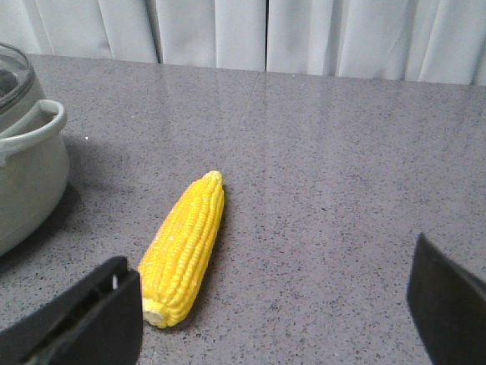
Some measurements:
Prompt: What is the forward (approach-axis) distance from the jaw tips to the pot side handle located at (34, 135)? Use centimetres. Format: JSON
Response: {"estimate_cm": 21.3}

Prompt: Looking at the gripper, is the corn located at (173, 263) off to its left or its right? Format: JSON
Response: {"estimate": "left"}

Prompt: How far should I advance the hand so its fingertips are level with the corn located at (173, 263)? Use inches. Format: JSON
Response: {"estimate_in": 6.8}

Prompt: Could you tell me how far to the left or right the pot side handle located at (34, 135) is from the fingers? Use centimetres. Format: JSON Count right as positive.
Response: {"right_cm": -18.4}

